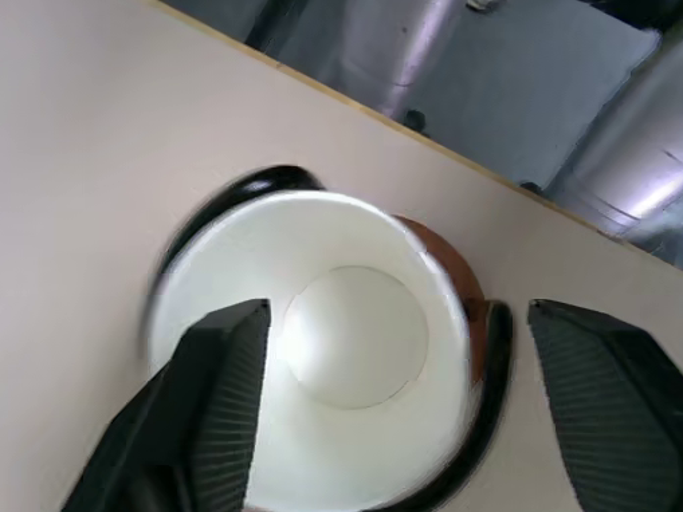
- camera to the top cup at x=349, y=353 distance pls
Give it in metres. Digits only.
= 0.203
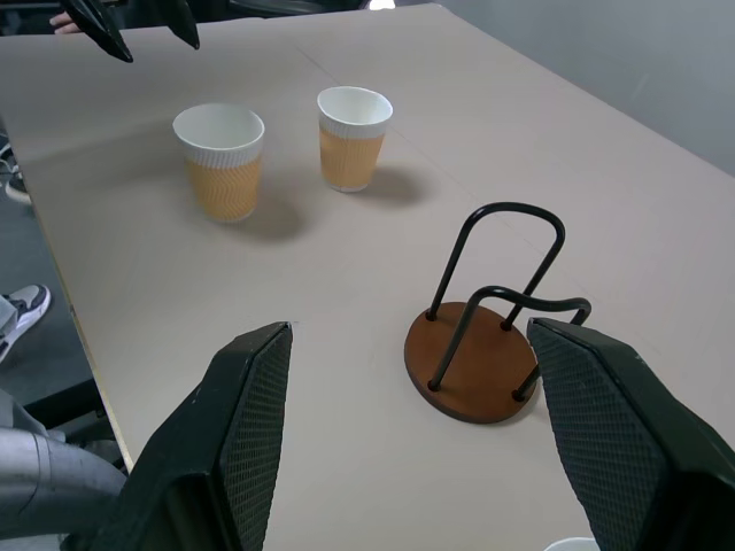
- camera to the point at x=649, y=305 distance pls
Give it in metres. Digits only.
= 0.419
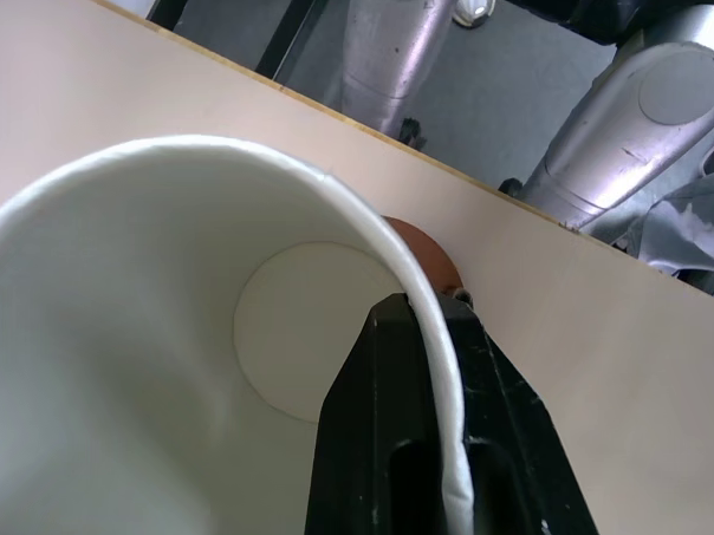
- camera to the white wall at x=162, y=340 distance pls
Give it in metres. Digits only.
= 0.105
